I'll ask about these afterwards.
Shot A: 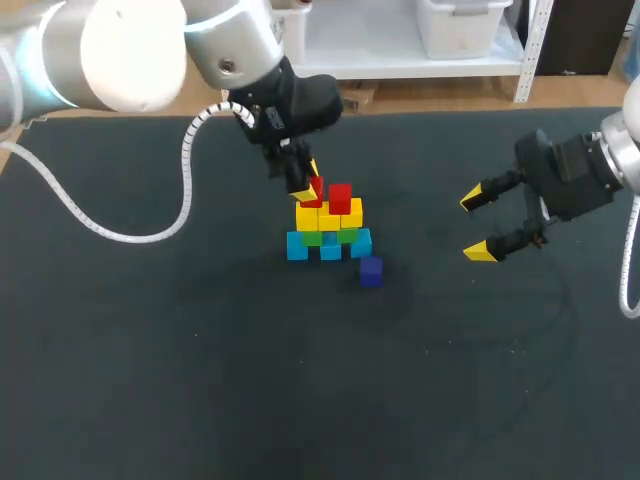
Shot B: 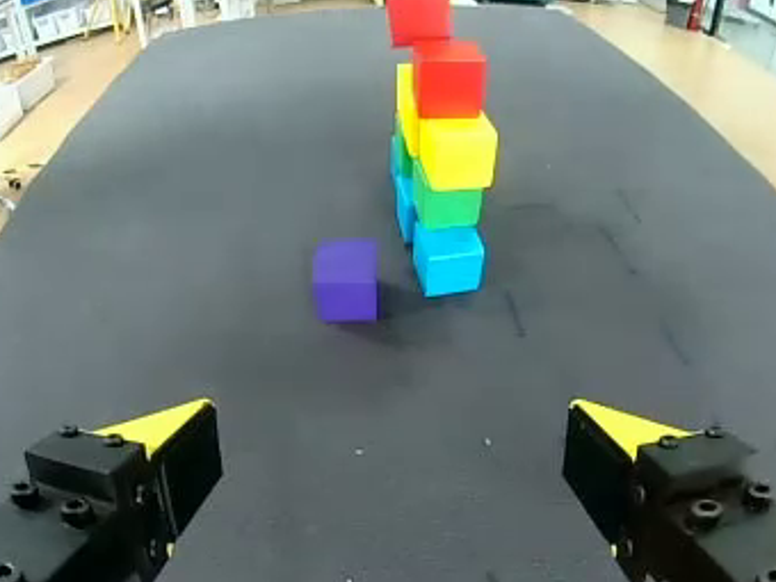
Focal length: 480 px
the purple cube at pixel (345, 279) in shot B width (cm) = 3
